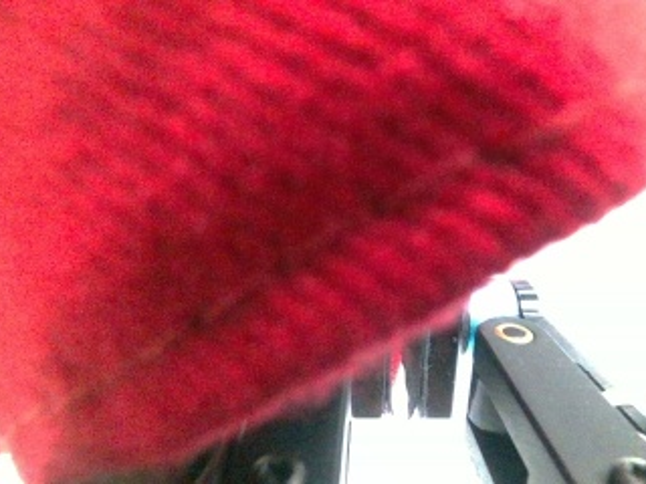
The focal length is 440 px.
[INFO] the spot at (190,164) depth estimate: 3.0 inches.
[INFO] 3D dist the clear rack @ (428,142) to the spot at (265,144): Not in this picture.
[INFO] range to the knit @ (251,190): 3.0 inches.
